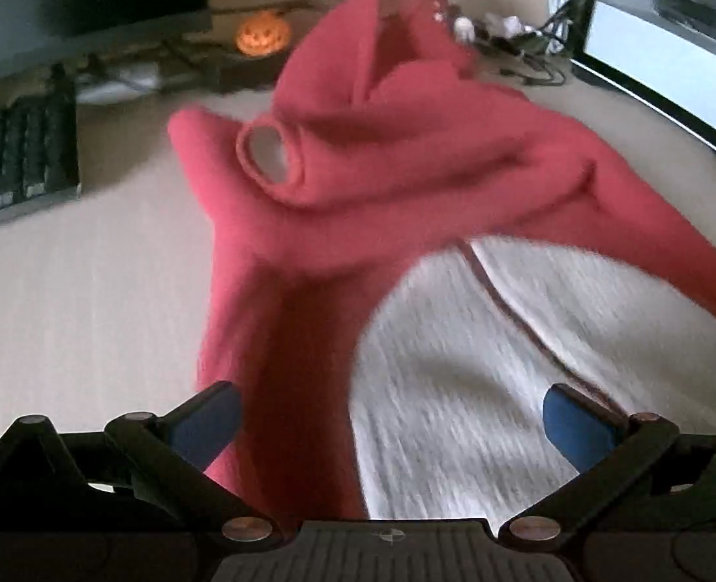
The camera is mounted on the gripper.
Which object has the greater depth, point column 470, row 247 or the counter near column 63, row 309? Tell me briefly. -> I think point column 470, row 247.
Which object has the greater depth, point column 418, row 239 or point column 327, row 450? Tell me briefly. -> I think point column 418, row 239.
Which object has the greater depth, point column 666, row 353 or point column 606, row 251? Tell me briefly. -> I think point column 606, row 251.
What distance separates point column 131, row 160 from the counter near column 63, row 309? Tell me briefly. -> About 16.2cm apart.
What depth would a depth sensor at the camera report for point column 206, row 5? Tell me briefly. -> 34.1cm.
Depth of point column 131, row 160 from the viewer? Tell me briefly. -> Maybe 35.5cm.
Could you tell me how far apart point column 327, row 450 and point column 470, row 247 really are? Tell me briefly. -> They're about 15.8cm apart.
